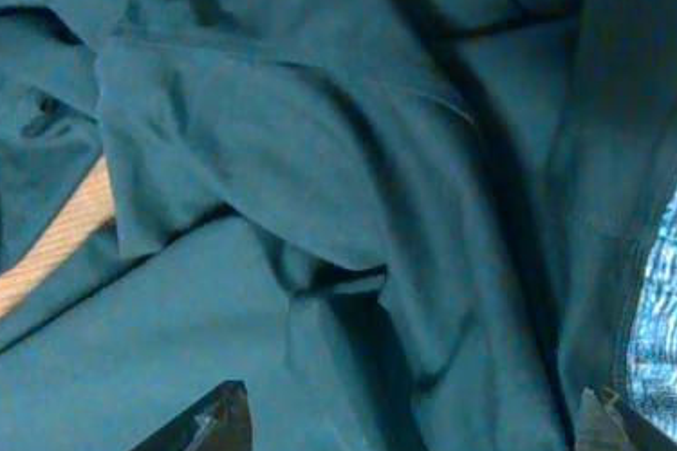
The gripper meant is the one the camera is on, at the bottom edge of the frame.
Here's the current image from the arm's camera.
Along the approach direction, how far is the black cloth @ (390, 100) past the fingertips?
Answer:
12.5 cm.
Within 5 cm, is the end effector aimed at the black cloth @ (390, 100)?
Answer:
Yes.
